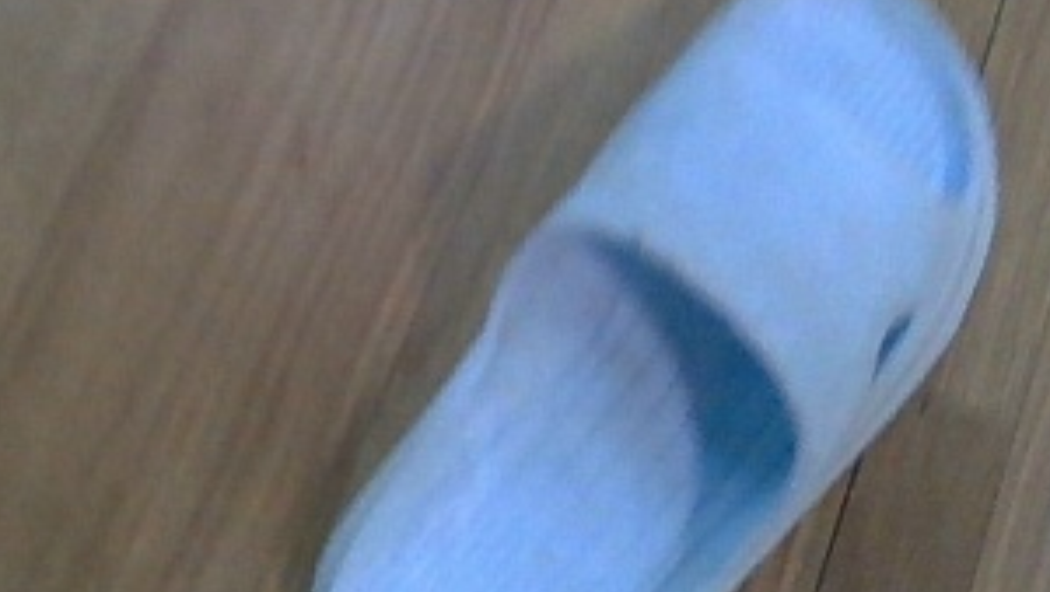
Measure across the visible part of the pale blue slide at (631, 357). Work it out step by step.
Actual size ≈ 10.2 cm
Endpoints: (515, 258), (807, 509)
Size in the image = √((807 - 515)² + (509 - 258)²) = 385 px
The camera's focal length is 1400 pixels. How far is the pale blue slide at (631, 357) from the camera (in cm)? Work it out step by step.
Distance = focal length · actual size / size in the image = 1400 · 10.2 / 385 = 37.1 cm
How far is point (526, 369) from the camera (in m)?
0.388
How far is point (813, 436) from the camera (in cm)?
35.3
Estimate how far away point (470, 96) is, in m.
0.448
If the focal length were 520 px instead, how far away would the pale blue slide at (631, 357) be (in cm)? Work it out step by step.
Distance = focal length · actual size / size in the image = 520 · 10.2 / 385 = 13.8 cm
